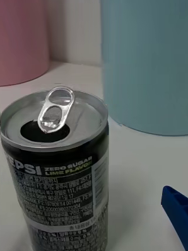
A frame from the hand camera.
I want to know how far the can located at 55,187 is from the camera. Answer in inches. 4.3 inches
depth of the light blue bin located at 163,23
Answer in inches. 8.3 inches
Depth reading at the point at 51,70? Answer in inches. 17.6 inches
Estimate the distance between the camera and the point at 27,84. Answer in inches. 15.8 inches
